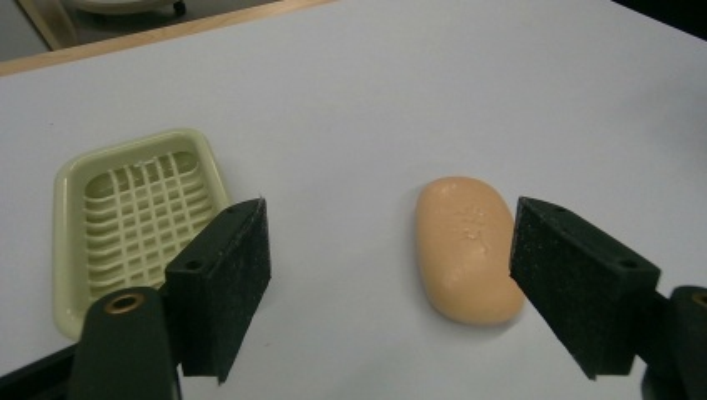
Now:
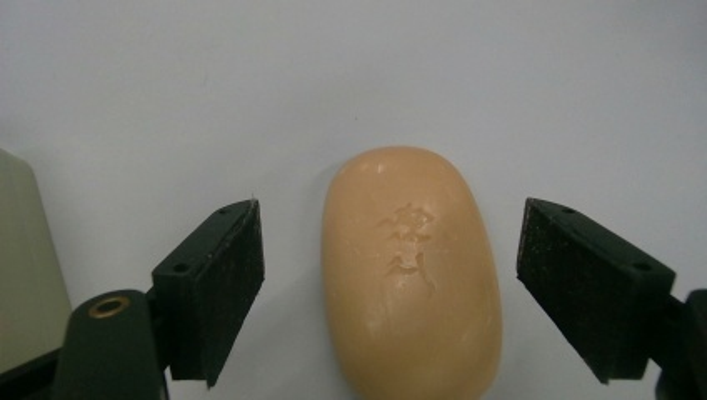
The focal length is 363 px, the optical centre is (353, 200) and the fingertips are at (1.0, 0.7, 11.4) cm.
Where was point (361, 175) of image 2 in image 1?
[440, 189]
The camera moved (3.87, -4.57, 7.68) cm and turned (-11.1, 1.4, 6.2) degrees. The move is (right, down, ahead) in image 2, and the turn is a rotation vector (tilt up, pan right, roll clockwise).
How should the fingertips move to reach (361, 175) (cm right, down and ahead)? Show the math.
In image 1: (440, 189)
Lens distortion: small
With the camera's turn undone = (440, 189) rotated by (11.1, -1.4, -6.2) degrees = (427, 108)
Parallax in y = 108 − 175 = -67 px
Pixels from centre = 108 − 200 = -92 px
Depth = (focal length × move down − pixels from centre × move ahead) ÷ parallax = (363 × (-4.57) − (-92) × 7.68) ÷ (-67) = (-1658.91 − (-706.56)) ÷ (-67) = -952.35 ÷ (-67) = 14.2 cm
Right of the camera = (x − centre x) × depth ÷ focal length = (361 − 353) × 14.2 ÷ 363 = 0.3 cm
Down from the camera = (y − centre y) × depth ÷ focal length = (175 − 200) × 14.2 ÷ 363 = -1.0 cm
Offset = (right, down, depth) − fingertips = (0.3, -1.0, 14.2) − (1.0, 0.7, 11.4) = (-0.7, -1.7, 2.8) cm
Would closing now pinch that exact spot? no
